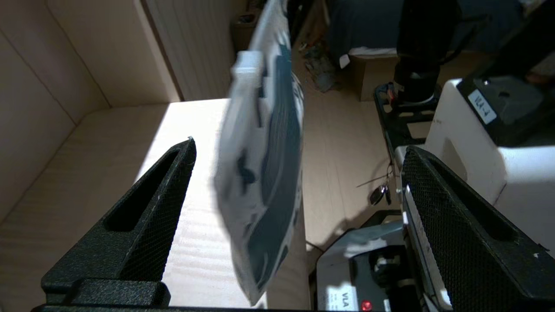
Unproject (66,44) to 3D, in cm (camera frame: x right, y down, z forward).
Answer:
(-31.0, -16.9, 40.7)

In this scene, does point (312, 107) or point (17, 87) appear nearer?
point (17, 87)

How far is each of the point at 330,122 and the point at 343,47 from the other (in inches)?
15.19

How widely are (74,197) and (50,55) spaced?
0.704 feet

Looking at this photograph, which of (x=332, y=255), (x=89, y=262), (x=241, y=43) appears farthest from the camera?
(x=241, y=43)

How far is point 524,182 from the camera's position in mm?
219

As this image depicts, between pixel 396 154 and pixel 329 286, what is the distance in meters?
0.412

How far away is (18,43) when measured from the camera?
367 mm

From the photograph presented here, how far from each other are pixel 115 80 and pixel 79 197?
20.3 centimetres

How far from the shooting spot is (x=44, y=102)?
15.93 inches

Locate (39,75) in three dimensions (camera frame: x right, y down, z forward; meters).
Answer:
(-0.341, -0.121, 0.397)

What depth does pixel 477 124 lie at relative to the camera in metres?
0.254

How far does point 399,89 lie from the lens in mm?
599

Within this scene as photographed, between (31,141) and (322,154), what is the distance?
1.146 metres

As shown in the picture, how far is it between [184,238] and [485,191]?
295 millimetres

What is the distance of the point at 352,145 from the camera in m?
1.413

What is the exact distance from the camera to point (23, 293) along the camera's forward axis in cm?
27.6

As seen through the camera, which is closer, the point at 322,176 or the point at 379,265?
the point at 379,265

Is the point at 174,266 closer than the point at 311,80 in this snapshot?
Yes

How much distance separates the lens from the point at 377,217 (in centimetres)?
87.1

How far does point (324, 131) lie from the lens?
1.491 metres

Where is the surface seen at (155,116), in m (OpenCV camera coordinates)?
(-0.201, -0.072, 0.458)

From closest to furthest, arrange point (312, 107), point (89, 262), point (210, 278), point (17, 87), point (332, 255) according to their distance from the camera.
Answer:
1. point (89, 262)
2. point (210, 278)
3. point (17, 87)
4. point (332, 255)
5. point (312, 107)
